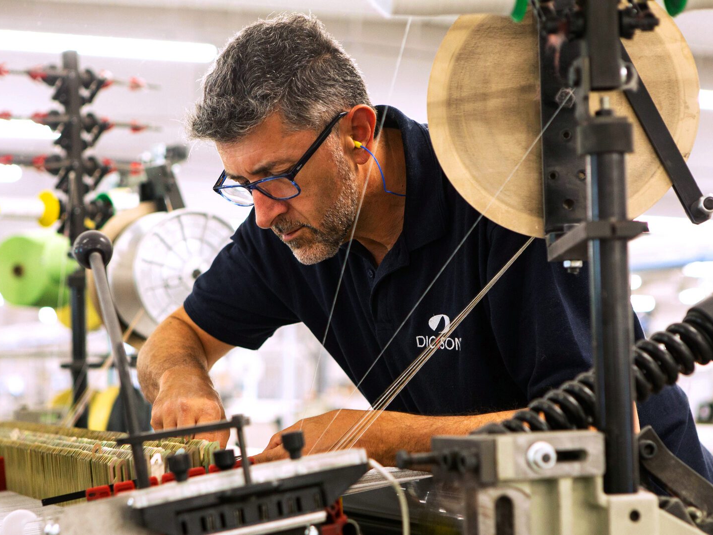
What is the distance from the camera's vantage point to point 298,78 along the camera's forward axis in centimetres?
132

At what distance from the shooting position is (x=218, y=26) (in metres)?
4.73

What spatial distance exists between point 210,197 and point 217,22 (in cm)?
321

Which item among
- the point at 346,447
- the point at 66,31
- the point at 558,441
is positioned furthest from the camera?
the point at 66,31

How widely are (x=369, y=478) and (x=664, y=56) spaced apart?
673 mm

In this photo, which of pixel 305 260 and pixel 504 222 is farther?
pixel 305 260

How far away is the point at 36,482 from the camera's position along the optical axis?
53.6 inches

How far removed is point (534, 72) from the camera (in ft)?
2.84

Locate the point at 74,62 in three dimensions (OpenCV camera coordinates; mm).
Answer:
(-930, -677, 2645)

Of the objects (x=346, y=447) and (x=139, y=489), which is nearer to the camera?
(x=139, y=489)

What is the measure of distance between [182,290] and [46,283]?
2.88ft

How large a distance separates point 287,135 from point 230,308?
24.0 inches

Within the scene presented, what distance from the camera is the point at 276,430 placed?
14.8 feet

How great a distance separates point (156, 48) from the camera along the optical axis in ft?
14.9

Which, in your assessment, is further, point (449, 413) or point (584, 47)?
point (449, 413)

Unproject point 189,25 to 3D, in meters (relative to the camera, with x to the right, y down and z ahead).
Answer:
(-0.98, -1.42, 4.72)

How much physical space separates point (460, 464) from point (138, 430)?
0.29 metres

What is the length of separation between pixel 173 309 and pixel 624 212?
6.41ft

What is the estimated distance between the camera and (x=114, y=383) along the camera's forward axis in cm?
314

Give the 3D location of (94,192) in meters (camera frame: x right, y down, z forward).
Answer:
(-0.96, -0.27, 2.94)

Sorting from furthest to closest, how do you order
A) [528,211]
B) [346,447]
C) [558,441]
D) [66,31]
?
[66,31]
[346,447]
[528,211]
[558,441]

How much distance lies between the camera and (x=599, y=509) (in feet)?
2.06

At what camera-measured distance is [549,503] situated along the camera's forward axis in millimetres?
627
